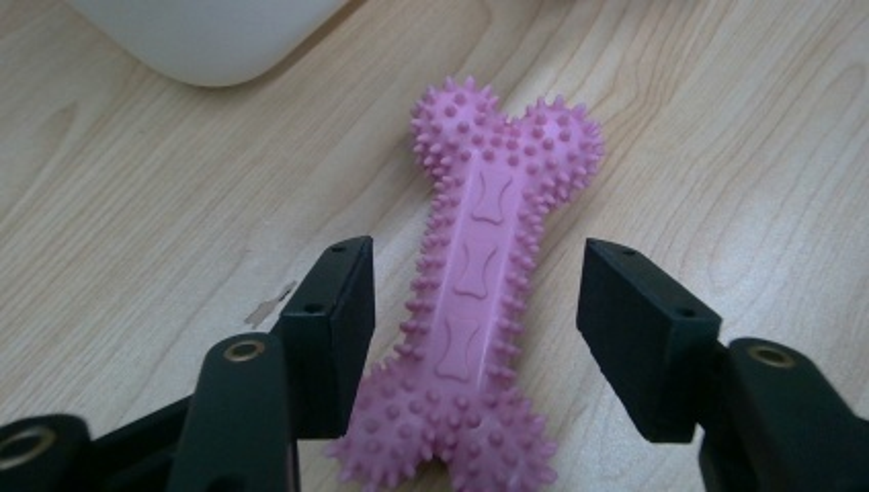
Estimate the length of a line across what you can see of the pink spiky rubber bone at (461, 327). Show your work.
Real size: about 9.5 cm
Edge pixels: (442, 458), (495, 97)
Size in pixels = sqrt((495 - 442)^2 + (458 - 97)^2) = 365 px
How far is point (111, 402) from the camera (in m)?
0.136
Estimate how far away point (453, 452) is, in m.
0.094
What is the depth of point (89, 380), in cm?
13.8
